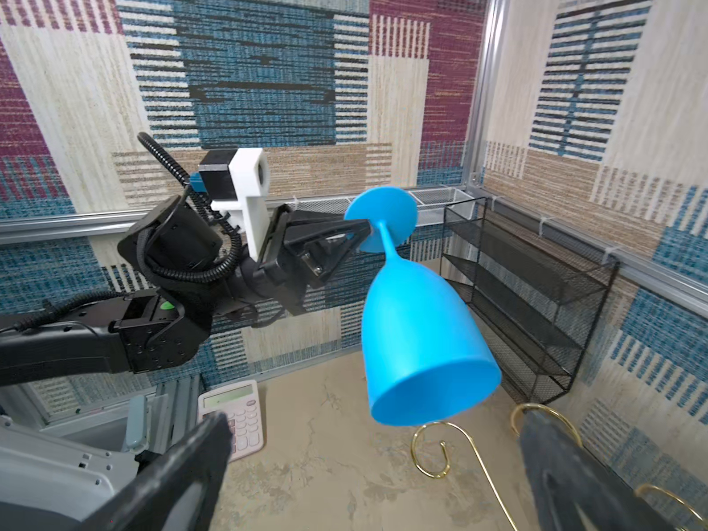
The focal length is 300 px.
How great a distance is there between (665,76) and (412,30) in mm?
431

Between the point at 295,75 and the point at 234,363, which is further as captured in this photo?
the point at 234,363

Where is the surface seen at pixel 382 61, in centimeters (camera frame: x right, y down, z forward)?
(6.2, -39.0, 60.7)

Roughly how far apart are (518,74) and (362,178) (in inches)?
15.30

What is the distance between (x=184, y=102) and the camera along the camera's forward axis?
53.6cm

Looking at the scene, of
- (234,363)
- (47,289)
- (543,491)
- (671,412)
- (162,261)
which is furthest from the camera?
(234,363)

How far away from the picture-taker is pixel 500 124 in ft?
2.23

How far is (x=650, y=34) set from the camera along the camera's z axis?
0.39 m

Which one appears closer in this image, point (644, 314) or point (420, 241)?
point (644, 314)

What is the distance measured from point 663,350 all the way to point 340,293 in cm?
65.7

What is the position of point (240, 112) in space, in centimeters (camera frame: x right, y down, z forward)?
(-20.6, -26.5, 56.9)

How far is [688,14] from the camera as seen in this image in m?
0.35

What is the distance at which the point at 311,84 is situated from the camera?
1.917 feet

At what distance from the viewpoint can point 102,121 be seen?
51.4cm

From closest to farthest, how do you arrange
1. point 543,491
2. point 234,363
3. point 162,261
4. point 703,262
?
1. point 543,491
2. point 162,261
3. point 703,262
4. point 234,363

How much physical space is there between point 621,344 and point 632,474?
0.761 feet

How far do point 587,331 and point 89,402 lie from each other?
104.8 centimetres

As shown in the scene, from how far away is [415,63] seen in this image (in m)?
0.63

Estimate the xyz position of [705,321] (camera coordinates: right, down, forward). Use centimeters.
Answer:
(51.2, 7.6, 39.9)

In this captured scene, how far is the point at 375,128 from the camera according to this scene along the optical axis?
2.171 feet

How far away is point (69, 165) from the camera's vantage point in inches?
20.75

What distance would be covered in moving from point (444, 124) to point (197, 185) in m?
0.62

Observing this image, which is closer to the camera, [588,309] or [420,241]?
[588,309]
